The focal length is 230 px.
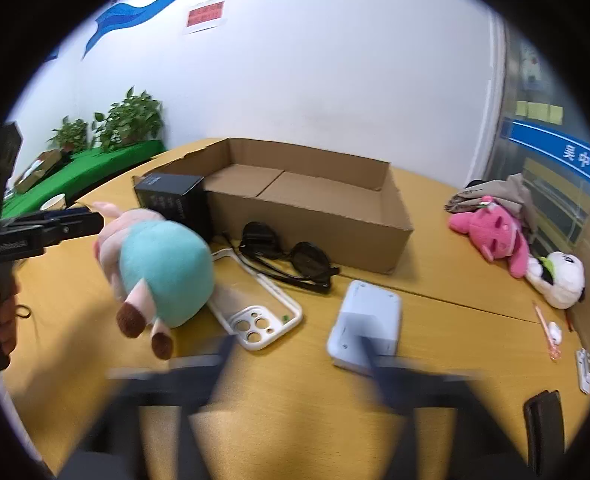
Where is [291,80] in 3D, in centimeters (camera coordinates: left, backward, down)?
(1.6, -83.0, -69.8)

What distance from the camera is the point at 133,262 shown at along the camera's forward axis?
0.516 feet

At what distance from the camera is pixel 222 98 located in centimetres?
94.0

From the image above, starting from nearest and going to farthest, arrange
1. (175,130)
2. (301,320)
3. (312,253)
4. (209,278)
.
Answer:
1. (209,278)
2. (301,320)
3. (312,253)
4. (175,130)

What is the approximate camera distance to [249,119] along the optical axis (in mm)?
976

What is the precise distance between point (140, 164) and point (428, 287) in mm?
1402

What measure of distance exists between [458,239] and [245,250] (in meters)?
0.459

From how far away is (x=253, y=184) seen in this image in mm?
508

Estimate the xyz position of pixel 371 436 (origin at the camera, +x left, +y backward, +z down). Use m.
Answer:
(-0.064, -0.131, 0.162)

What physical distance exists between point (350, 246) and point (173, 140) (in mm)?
1290

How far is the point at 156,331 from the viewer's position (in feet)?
0.511

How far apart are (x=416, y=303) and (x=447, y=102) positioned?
3.055ft

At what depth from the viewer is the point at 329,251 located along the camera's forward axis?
0.974 feet

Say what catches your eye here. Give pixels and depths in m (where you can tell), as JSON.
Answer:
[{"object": "white plush", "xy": [557, 277]}, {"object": "pink plush", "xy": [494, 232], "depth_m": 0.344}, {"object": "clear phone case", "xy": [258, 315]}, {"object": "open cardboard box", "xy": [314, 217], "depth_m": 0.265}, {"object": "black carton", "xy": [172, 202], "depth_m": 0.249}, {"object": "yellow wooden table", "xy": [296, 427], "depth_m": 0.139}]

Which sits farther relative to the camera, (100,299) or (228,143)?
(228,143)

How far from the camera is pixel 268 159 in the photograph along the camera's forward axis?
0.593 metres

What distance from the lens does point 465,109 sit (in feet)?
2.183

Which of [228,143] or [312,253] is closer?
[312,253]
